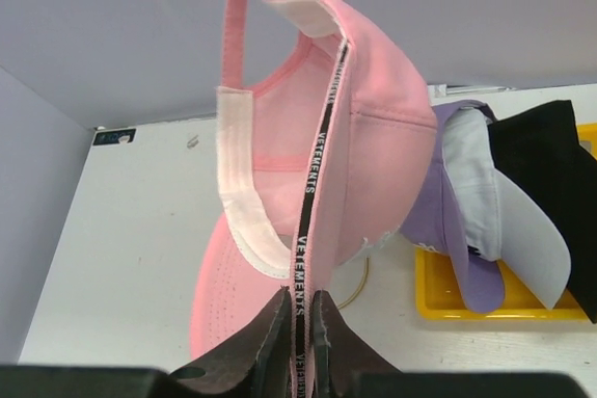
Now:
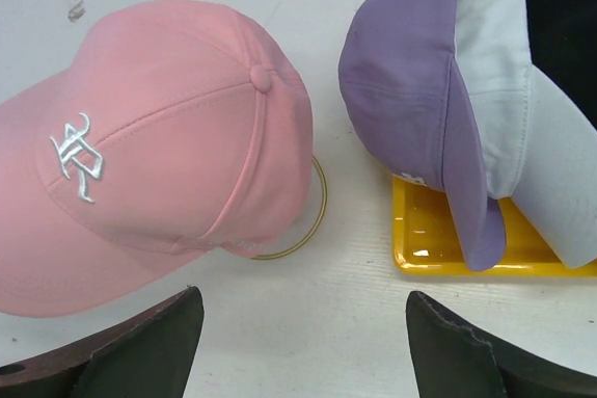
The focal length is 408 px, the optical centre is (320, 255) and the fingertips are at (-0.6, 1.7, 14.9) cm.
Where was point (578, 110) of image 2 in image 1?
[526, 195]
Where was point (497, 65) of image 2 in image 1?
[474, 170]
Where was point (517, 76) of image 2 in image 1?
[487, 176]
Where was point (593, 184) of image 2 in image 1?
[545, 243]
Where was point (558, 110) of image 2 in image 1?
[514, 196]
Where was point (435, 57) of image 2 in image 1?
[432, 167]
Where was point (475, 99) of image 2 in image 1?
[461, 191]
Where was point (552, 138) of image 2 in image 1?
[515, 214]
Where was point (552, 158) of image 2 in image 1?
[518, 228]
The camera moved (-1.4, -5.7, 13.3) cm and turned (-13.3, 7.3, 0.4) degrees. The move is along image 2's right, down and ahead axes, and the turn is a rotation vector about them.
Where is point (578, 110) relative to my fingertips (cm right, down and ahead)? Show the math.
Match in image 1: (526, 195)
Lens distortion: small
Without the rotation = (526, 195) rotated by (13.3, -7.3, -0.4) degrees = (474, 98)
Parallax in x = 474 - 578 = -104 px
Pixels from centre = 474 - 320 = 154 px
Depth = (focal length * move right - pixels from centre * move ahead) / parallax = (408 * (-1.4) - 154 * 13.3) / (-104) = (-571.2 - 2048.2) / (-104) = -2619.4 / (-104) = 25.2 cm
Right of the camera ~ 16.2 cm
Down from the camera ~ -9.1 cm
From the fingertips = (right, down, depth) - fingertips = (16.2, -9.1, 25.2) - (-0.6, 1.7, 14.9) = (16.8, -10.8, 10.3) cm
Would the fingertips close on that exact spot? no
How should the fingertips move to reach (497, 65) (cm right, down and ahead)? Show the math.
Match in image 1: (474, 170)
Lens distortion: small
Without the rotation = (474, 170) rotated by (13.3, -7.3, -0.4) degrees = (425, 69)
Parallax in x = 425 - 497 = -72 px
Pixels from centre = 425 - 320 = 105 px
Depth = (focal length * move right - pixels from centre * move ahead) / parallax = (408 * (-1.4) - 105 * 13.3) / (-72) = (-571.2 - 1396.5) / (-72) = -1967.7 / (-72) = 27.3 cm
Right of the camera ~ 12.1 cm
Down from the camera ~ -12.9 cm
From the fingertips = (right, down, depth) - fingertips = (12.1, -12.9, 27.3) - (-0.6, 1.7, 14.9) = (12.7, -14.6, 12.4) cm
Would the fingertips close on that exact spot? no
